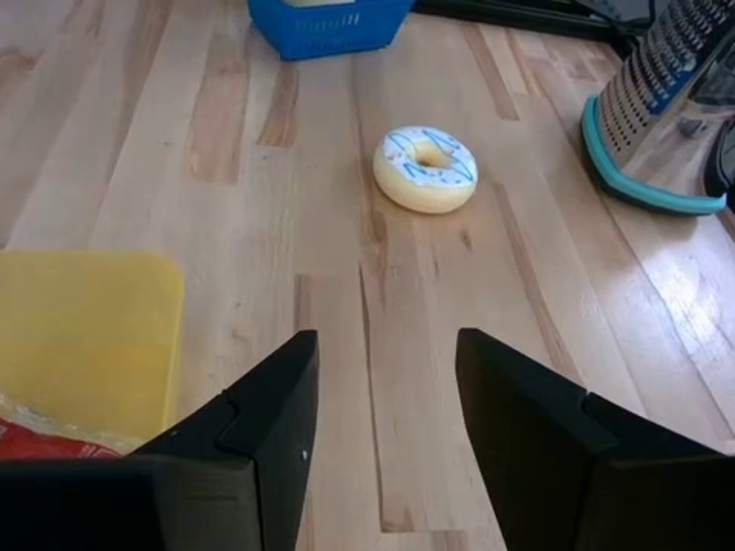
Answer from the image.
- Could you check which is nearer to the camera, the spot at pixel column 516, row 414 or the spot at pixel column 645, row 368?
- The spot at pixel column 516, row 414 is nearer.
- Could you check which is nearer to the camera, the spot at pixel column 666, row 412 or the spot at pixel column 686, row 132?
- The spot at pixel column 666, row 412 is nearer.
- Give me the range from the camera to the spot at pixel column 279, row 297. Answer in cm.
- The depth is 31.3 centimeters.
